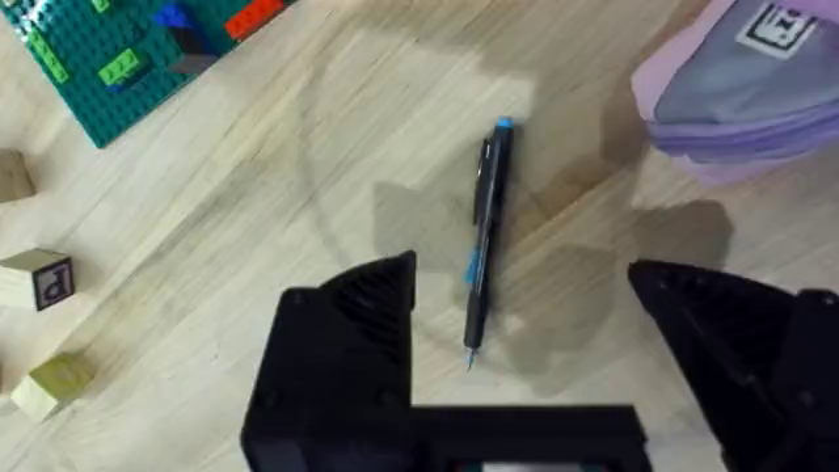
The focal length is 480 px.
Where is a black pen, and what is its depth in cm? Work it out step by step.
Position in the image: (485, 243)
Edge pixels: (468, 348), (501, 117)
Size in pixels = sqrt((501 - 468)^2 + (348 - 117)^2) = 233 px
Actual size: about 13.1 cm
Depth = focal length * actual size / size in pixels = 480 * 13.1 / 233 = 27.0 cm
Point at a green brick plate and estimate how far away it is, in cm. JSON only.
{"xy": [118, 53], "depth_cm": 27.3}
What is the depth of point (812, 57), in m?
0.157
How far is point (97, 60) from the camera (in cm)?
27.7
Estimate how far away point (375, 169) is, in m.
0.269
